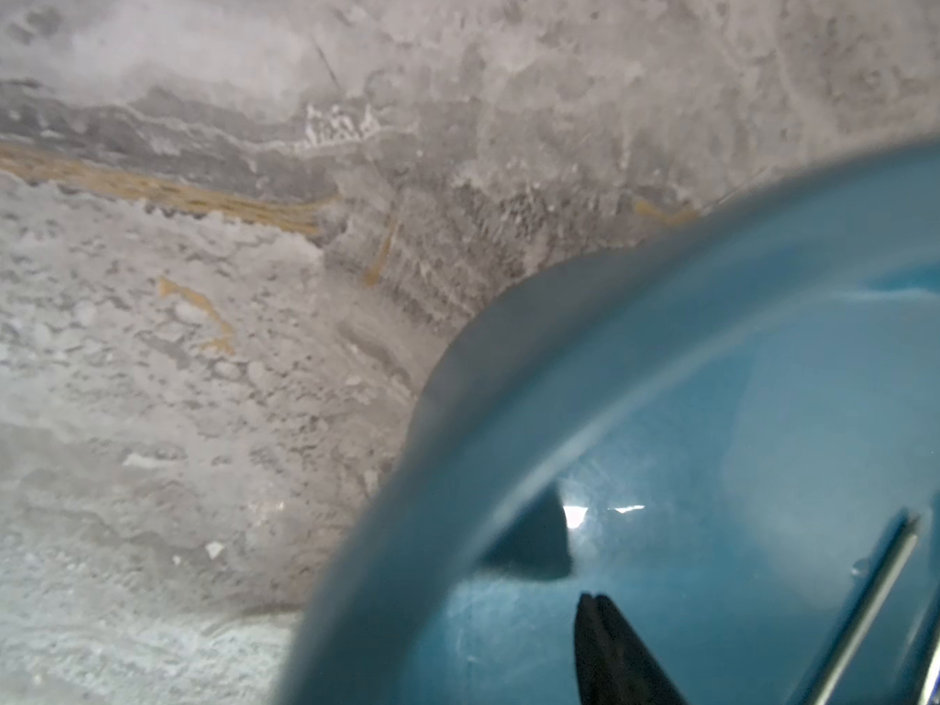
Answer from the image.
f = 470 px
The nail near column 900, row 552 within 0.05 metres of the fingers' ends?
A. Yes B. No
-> B. No
